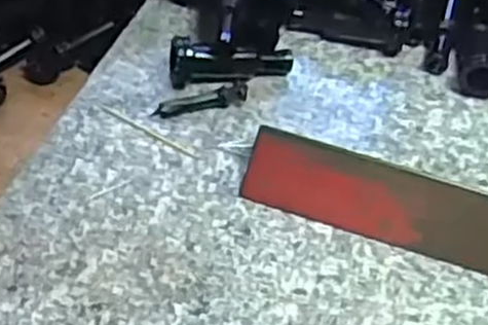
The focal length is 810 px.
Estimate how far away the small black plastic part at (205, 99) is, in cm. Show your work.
Edge pixels: (153, 115), (248, 90)
True size: about 5.1 cm
Apparent size = sqrt((248 - 153)^2 + (115 - 90)^2) = 98 px
Distance = focal length * true size / apparent size = 810 * 5.1 / 98 = 42.2 cm
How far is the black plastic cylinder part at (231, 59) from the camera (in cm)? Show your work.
Edge pixels: (169, 62), (293, 62)
True size: about 6.6 cm
Apparent size = 293 - 169 = 124 px
Distance = focal length * true size / apparent size = 810 * 6.6 / 124 = 43.1 cm
